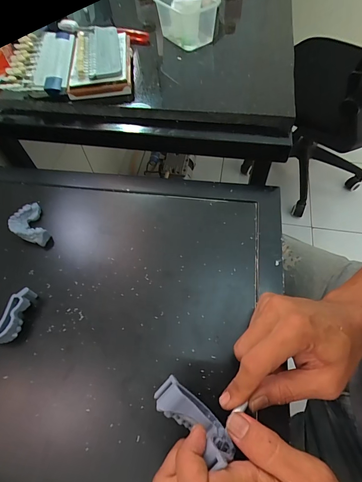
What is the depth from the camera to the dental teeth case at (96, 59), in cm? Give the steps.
Opposite edges: (97, 26), (97, 98)
True size across the line of sight ≈ 11.7 cm
Size in the image = 98 - 26 = 72 px
Focal length ≈ 280 px
Distance from the camera = focal length · true size / size in the image = 280 · 11.7 / 72 = 45.5 cm
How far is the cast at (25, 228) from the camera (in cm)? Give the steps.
Opposite edges: (27, 204), (42, 247)
True size across the line of sight ≈ 6.3 cm
Size in the image = √((42 - 27)² + (247 - 204)²) = 46 px
Distance from the camera = focal length · true size / size in the image = 280 · 6.3 / 46 = 38.3 cm
